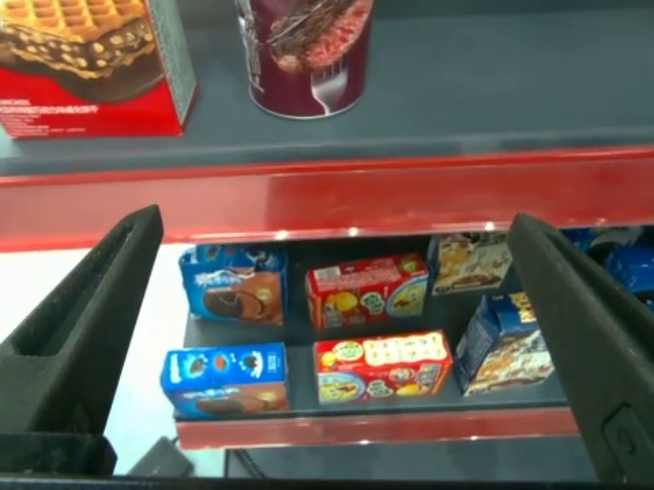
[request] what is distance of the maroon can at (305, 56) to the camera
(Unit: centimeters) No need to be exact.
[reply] approx. 22 centimeters
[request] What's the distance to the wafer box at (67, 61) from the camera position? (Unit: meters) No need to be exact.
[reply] approx. 0.20 meters
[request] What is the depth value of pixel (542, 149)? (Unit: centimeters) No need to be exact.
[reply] approx. 23 centimeters
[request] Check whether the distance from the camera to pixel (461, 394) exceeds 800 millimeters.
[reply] no
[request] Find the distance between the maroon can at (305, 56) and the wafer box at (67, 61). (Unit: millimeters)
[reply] approx. 113 millimeters
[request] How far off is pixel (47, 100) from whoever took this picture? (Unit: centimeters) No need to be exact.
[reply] approx. 22 centimeters
